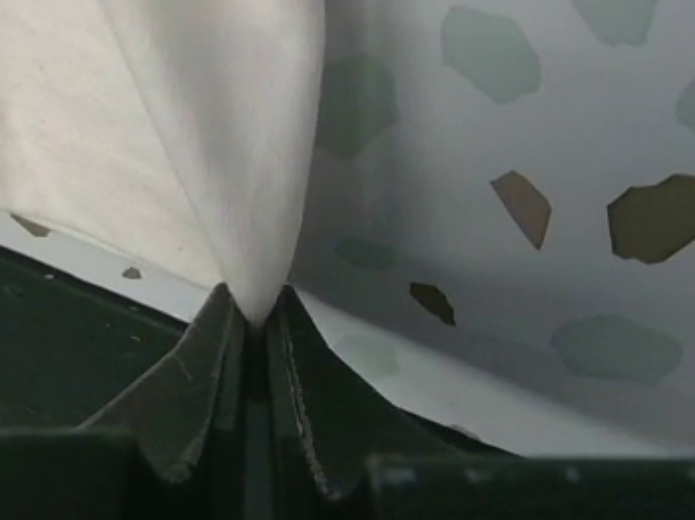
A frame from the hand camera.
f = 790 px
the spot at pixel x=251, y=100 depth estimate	12 centimeters
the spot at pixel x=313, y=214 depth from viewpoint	14 centimeters
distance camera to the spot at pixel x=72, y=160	15 centimeters
